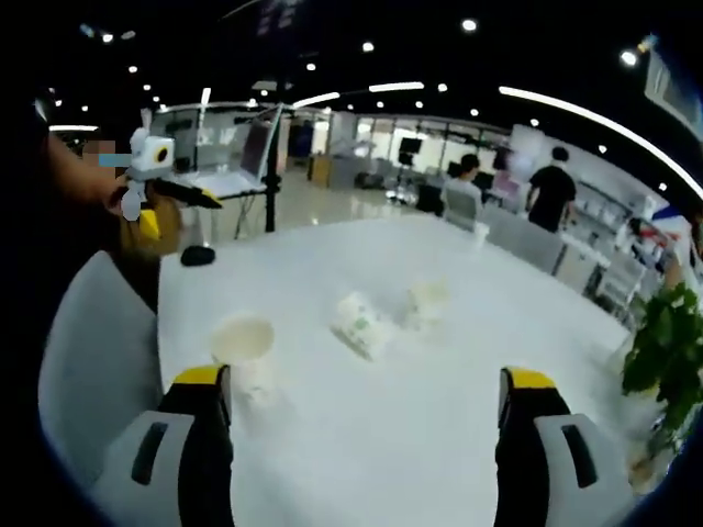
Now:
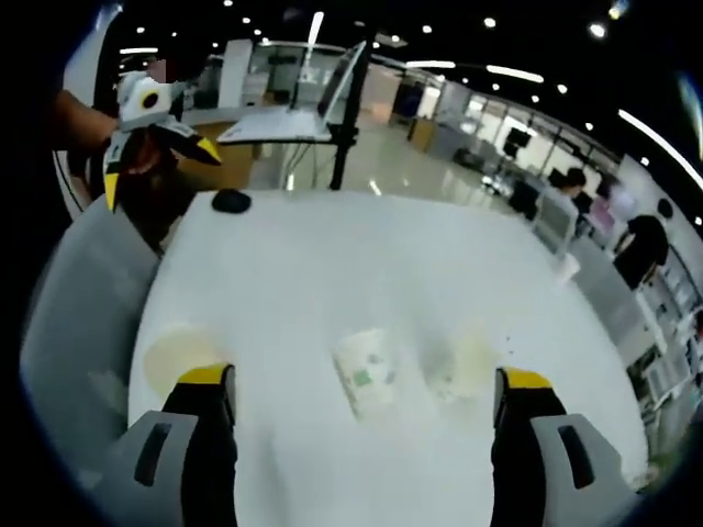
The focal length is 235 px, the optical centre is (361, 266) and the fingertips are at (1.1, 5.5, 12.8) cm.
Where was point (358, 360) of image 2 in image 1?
[353, 314]
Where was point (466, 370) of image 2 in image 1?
[426, 300]
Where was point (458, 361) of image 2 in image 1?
[418, 297]
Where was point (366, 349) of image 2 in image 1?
[355, 305]
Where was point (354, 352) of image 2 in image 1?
[347, 312]
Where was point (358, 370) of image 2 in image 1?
[356, 319]
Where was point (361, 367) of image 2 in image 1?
[357, 316]
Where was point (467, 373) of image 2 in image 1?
[428, 302]
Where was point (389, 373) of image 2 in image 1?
[377, 314]
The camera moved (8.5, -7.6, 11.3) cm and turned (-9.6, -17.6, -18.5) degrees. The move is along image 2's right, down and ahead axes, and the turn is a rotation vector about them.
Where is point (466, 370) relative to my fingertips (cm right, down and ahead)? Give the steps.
In image 1: (426, 300)
Lens distortion: too large to triangulate
Depth: about 23.0 cm
Right of the camera: about 11.9 cm
Down from the camera: about 11.9 cm
Offset = (right, down, depth) - fingertips = (11.9, 11.9, 23.0) - (1.1, 5.5, 12.8) = (10.8, 6.4, 10.2) cm
Between the fingers? no
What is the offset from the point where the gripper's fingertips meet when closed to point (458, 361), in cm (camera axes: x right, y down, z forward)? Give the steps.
In image 1: (418, 297)
Lens distortion: too large to triangulate
Depth: about 23.8 cm
Right of the camera: about 11.1 cm
Down from the camera: about 10.9 cm
Offset = (right, down, depth) - fingertips = (11.1, 10.9, 23.8) - (1.1, 5.5, 12.8) = (10.0, 5.4, 11.0) cm
Between the fingers? no
